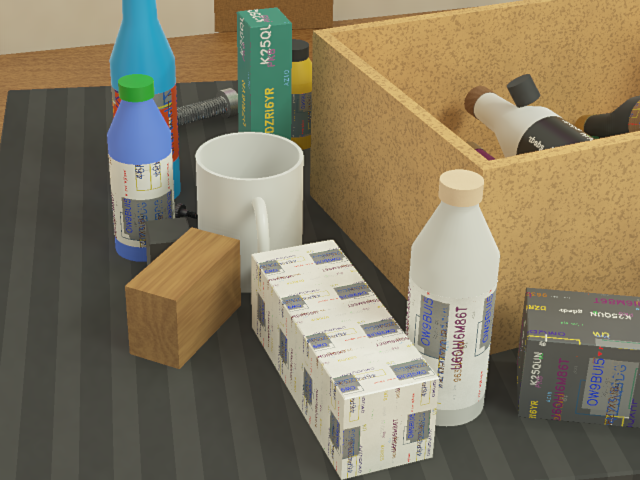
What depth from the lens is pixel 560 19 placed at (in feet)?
3.992

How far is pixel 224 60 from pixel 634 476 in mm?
3143

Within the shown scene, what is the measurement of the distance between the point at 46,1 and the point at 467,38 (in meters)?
2.896

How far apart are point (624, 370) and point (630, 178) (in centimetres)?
16.0

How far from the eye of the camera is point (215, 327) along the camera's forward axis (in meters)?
0.997

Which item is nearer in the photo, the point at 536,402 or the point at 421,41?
the point at 536,402

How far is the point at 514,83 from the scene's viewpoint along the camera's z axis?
1.106 metres

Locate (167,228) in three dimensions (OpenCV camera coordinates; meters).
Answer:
(-0.129, -0.010, 1.039)

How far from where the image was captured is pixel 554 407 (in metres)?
0.903

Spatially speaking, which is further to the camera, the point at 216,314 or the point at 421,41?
the point at 421,41

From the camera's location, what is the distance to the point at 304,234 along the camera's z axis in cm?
113.8

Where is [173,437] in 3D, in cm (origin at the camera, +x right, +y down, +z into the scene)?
(-10.6, 14.2, 88.4)

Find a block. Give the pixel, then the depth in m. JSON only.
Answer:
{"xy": [183, 297], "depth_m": 0.932}

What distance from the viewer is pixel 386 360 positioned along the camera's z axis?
0.850m

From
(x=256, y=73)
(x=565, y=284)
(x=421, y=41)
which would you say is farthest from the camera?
(x=421, y=41)

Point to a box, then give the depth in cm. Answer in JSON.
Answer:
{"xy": [343, 359], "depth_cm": 85.0}

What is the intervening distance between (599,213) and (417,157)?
0.488ft

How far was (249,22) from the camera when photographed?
106.7cm

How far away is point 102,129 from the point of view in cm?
132.3
